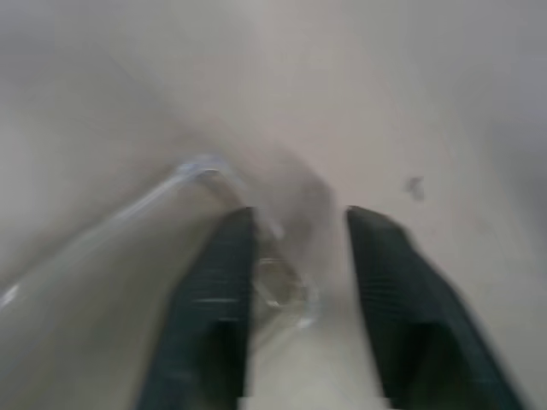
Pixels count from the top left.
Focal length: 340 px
Depth to the spot at (307, 165), please. I need it in mm. Digits only.
Answer: 108
dist the spot at (313, 147) to the spot at (337, 204) in mm? Digits only.
Answer: 20
Give me the range from the camera to the spot at (313, 147). I need it in mm. Digits only.
Answer: 109
